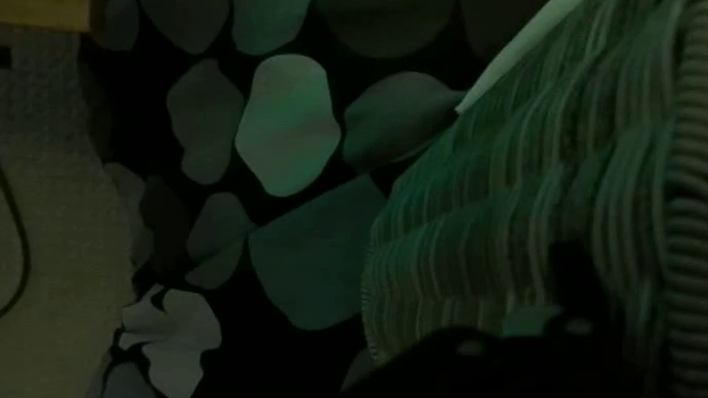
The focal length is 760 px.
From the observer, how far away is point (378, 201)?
435mm

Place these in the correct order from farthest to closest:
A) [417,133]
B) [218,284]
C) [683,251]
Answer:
[218,284] > [417,133] > [683,251]

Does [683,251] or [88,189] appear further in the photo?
[88,189]

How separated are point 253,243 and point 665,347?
381 mm

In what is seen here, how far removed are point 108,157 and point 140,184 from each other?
0.05m

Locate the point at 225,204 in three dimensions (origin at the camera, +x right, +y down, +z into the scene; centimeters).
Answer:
(-8.1, 0.4, 50.8)

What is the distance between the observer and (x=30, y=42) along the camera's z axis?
1.17m

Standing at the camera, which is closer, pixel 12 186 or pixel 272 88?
pixel 272 88

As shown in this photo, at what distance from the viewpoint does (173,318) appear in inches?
22.07

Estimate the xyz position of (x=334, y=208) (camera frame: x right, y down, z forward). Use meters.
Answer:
(-0.010, 0.006, 0.448)

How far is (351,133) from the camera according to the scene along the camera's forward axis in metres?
0.44

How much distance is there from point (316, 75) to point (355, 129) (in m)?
0.04

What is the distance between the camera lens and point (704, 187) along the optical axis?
4.37 inches

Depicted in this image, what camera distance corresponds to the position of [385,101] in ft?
1.43

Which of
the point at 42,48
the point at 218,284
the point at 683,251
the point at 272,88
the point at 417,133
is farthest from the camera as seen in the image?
the point at 42,48

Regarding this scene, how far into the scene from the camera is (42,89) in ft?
3.89

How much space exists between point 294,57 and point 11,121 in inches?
34.19

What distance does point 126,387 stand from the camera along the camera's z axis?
0.61 metres

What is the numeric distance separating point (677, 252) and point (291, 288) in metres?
0.37

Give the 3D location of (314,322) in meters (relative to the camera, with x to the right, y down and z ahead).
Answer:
(-0.023, 0.074, 0.459)

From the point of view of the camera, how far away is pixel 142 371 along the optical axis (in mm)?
595

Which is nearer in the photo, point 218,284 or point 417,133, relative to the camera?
point 417,133
